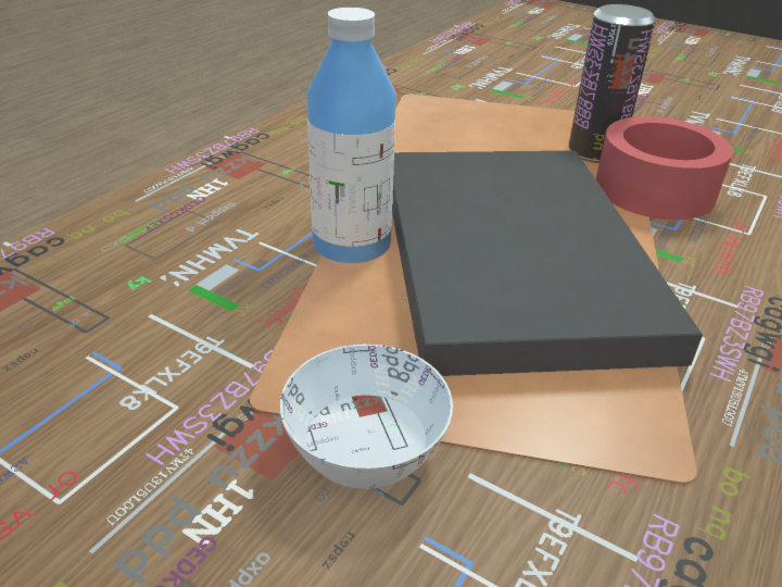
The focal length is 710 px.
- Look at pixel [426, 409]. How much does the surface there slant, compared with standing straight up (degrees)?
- 26°
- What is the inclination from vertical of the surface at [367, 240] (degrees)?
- 1°
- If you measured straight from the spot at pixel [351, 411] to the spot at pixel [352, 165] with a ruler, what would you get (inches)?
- 7 in
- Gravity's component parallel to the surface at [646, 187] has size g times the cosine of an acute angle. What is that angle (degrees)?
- 0°
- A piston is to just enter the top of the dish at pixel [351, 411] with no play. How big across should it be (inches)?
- 3 in
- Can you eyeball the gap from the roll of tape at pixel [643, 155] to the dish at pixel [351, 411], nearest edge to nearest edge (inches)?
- 12 in
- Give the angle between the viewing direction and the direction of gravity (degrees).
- 54°
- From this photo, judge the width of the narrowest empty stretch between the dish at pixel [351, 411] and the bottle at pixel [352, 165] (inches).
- 5 in
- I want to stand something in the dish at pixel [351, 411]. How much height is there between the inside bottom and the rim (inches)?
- 1 in
